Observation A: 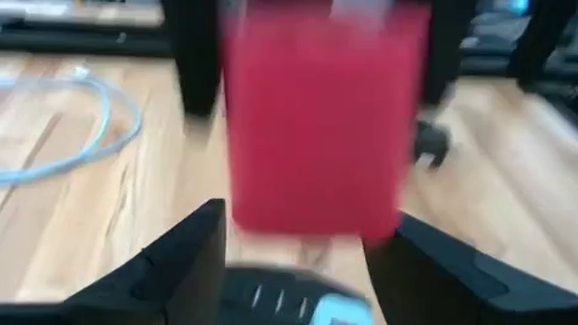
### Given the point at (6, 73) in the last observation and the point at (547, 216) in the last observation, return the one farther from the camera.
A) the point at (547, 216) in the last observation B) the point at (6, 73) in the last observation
B) the point at (6, 73) in the last observation

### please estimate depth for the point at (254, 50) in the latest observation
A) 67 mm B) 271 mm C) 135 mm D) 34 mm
A) 67 mm

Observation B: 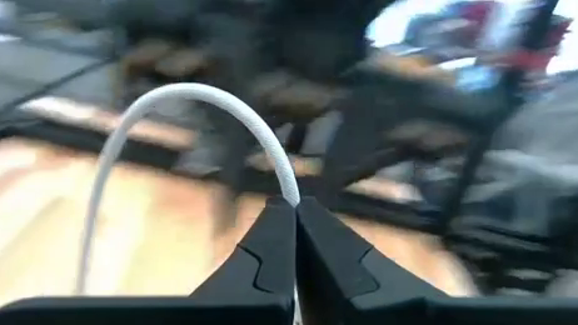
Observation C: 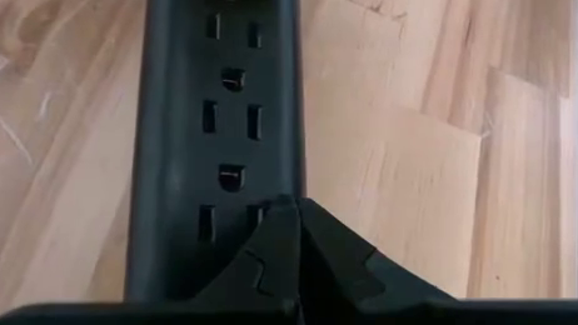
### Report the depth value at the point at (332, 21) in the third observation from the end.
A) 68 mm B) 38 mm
A) 68 mm

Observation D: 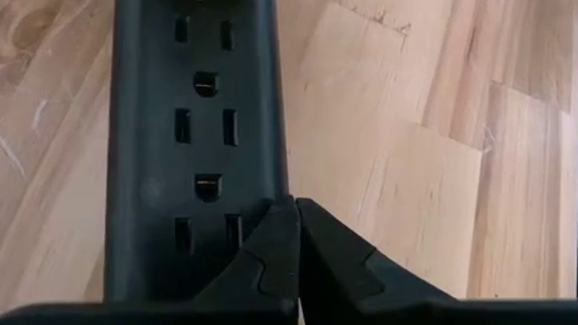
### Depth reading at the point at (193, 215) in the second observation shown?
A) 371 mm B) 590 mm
B) 590 mm

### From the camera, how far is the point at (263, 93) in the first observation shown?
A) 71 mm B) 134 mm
A) 71 mm

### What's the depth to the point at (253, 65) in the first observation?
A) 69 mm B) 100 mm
A) 69 mm

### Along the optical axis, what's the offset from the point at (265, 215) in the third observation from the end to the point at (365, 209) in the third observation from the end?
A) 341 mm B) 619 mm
B) 619 mm

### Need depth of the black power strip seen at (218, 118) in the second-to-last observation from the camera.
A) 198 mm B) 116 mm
B) 116 mm

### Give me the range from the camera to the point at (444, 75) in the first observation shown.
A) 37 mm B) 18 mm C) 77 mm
C) 77 mm

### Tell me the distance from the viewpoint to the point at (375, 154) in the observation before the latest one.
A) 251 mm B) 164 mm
B) 164 mm

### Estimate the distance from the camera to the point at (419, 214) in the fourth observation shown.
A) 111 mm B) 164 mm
B) 164 mm

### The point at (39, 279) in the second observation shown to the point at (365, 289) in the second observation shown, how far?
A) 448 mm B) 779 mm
A) 448 mm

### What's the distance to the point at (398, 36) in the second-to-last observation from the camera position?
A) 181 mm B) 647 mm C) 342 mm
A) 181 mm

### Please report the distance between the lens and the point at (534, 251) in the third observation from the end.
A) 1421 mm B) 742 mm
B) 742 mm

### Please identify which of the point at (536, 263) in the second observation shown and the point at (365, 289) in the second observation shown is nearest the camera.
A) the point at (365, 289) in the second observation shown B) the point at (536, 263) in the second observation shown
A) the point at (365, 289) in the second observation shown

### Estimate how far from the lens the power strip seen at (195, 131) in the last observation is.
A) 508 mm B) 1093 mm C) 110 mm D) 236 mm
C) 110 mm

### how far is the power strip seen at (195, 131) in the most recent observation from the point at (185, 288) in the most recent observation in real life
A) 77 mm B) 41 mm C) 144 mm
B) 41 mm

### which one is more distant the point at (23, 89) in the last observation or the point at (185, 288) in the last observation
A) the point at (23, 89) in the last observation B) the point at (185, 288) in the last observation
A) the point at (23, 89) in the last observation

